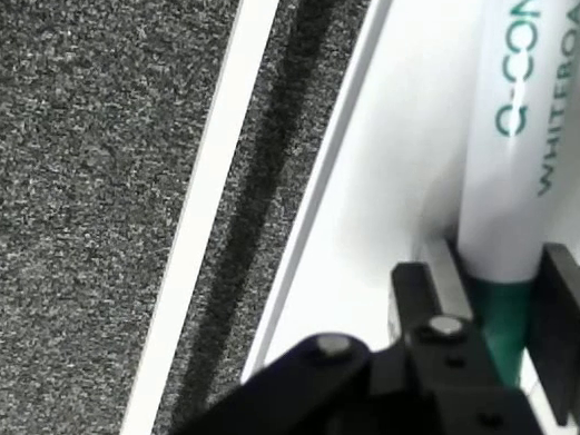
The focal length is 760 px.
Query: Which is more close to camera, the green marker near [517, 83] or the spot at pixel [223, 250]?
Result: the green marker near [517, 83]
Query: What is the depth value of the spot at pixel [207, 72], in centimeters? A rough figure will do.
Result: 81 cm
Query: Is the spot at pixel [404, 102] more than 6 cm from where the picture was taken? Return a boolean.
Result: true
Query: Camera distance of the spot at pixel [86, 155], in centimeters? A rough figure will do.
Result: 82 cm
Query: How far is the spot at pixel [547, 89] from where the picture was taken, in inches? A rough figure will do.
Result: 6 in
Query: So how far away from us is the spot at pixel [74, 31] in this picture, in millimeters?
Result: 763 mm
